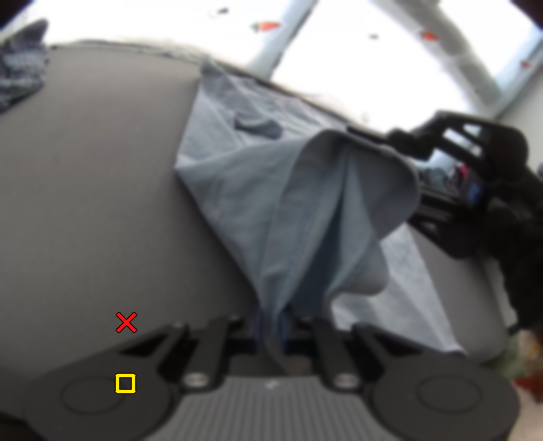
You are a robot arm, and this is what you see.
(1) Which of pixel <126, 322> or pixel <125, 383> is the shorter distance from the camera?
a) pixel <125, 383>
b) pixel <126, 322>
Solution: a
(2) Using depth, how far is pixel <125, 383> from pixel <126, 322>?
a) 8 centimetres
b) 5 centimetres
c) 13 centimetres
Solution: c
